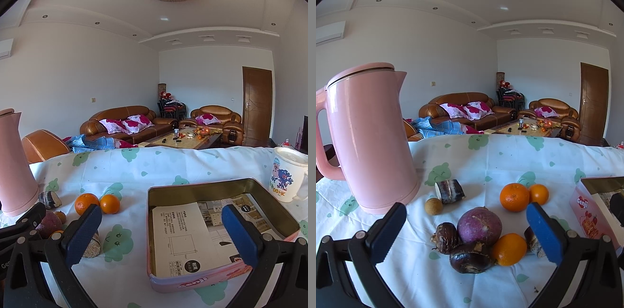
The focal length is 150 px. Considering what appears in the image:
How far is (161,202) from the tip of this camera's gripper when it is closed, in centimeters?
12.8

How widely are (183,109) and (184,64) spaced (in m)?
1.534

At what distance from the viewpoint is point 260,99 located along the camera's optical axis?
3085mm

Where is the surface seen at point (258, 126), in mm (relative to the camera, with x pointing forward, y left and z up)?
(3362, -2972, 830)

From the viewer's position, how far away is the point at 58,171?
324mm

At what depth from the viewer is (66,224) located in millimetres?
202

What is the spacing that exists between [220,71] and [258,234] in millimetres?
4552

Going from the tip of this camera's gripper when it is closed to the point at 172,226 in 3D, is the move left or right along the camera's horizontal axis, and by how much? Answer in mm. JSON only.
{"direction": "right", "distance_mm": 20}

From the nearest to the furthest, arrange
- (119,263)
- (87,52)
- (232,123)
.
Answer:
1. (119,263)
2. (87,52)
3. (232,123)

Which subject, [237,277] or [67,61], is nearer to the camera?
[237,277]

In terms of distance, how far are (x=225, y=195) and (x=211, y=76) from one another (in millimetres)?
4376

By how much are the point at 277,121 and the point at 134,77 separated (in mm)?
3989

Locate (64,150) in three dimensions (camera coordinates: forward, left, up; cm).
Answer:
(107.0, 76.5, 4.2)

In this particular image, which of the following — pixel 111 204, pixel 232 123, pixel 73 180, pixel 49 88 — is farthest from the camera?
pixel 232 123

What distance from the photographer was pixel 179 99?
14.118 feet

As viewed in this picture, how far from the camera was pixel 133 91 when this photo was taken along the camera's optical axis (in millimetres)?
3520

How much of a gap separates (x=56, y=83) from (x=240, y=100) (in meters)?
4.386

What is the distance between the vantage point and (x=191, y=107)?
4200mm

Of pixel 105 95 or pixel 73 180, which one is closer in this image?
pixel 73 180

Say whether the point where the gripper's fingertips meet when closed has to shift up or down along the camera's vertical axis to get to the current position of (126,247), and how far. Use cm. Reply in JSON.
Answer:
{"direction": "down", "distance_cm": 8.3}

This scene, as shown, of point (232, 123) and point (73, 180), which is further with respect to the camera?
point (232, 123)

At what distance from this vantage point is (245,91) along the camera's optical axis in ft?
10.675

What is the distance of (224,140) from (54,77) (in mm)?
3628

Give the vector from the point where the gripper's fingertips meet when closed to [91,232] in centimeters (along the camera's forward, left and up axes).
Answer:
(-4.7, 4.9, -0.6)

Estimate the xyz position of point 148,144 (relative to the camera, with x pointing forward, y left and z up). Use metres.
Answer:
(1.685, 0.067, 0.105)

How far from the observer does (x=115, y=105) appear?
314.1 cm

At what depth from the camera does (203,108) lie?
369.3 cm
